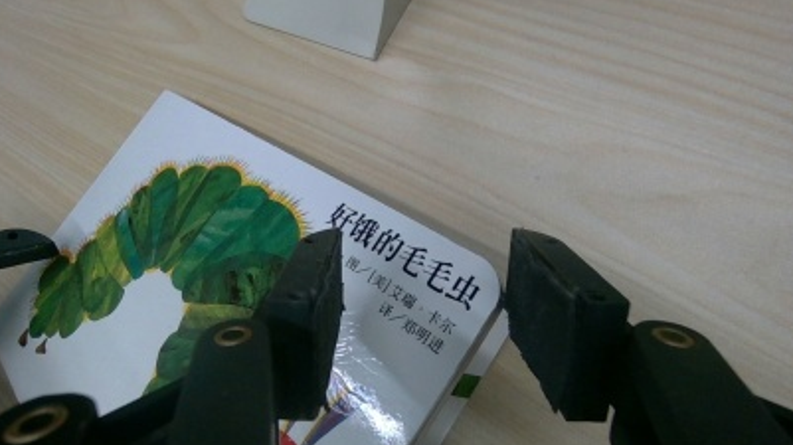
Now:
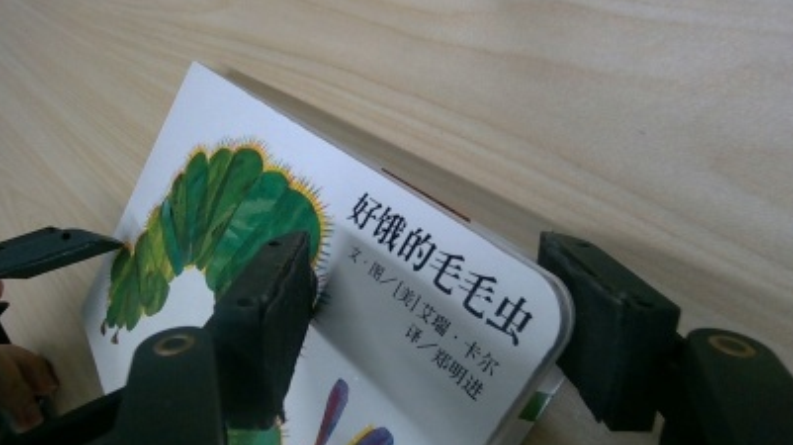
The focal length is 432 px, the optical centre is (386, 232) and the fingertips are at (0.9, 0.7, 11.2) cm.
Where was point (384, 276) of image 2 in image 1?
[359, 267]
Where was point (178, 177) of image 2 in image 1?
[141, 189]
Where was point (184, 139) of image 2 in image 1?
[151, 156]
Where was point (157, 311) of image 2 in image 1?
[105, 315]
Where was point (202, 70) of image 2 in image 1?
[175, 96]
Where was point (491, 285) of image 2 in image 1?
[448, 269]
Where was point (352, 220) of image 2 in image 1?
[331, 224]
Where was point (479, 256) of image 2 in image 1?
[439, 248]
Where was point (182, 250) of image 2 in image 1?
[143, 255]
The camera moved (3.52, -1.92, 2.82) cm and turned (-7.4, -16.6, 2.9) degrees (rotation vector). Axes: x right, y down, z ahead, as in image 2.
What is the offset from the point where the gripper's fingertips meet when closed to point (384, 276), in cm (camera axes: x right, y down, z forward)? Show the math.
Same point in image 1: (359, 267)
Lens distortion: small
With the camera's turn undone = (359, 267) rotated by (7.4, 16.6, -2.9) degrees = (486, 209)
Disparity in x = 486 - 384 = 102 px
Pixels from centre = 486 - 386 = 100 px
Depth = (focal length × move right - pixels from centre × move ahead) / disparity = (432 × 3.52 - 100 × 2.82) / 102 = (1520.64 - 282) / 102 = 1238.64 / 102 = 12.1 cm
Right of the camera = (x - centre x) × depth / focal length = (384 - 386) × 12.1 / 432 = -0.1 cm
Down from the camera = (y - centre y) × depth / focal length = (276 - 232) × 12.1 / 432 = 1.2 cm
Offset = (right, down, depth) - fingertips = (-0.1, 1.2, 12.1) - (0.9, 0.7, 11.2) = (-1.0, 0.5, 0.9) cm
Between the fingers? maybe
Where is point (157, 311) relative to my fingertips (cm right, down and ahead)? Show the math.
Same point in image 1: (105, 315)
Lens distortion: small
With the camera's turn undone = (105, 315) rotated by (7.4, 16.6, -2.9) degrees = (264, 260)
Disparity in x = 264 - 157 = 107 px
Pixels from centre = 264 - 386 = -122 px
Depth = (focal length × move right - pixels from centre × move ahead) / disparity = (432 × 3.52 - (-122) × 2.82) / 107 = (1520.64 - (-344.04)) / 107 = 1864.68 / 107 = 17.4 cm
Right of the camera = (x - centre x) × depth / focal length = (157 - 386) × 17.4 / 432 = -9.2 cm
Down from the camera = (y - centre y) × depth / focal length = (311 - 232) × 17.4 / 432 = 3.2 cm
Offset = (right, down, depth) - fingertips = (-9.2, 3.2, 17.4) - (0.9, 0.7, 11.2) = (-10.1, 2.5, 6.2) cm
Between the fingers? no
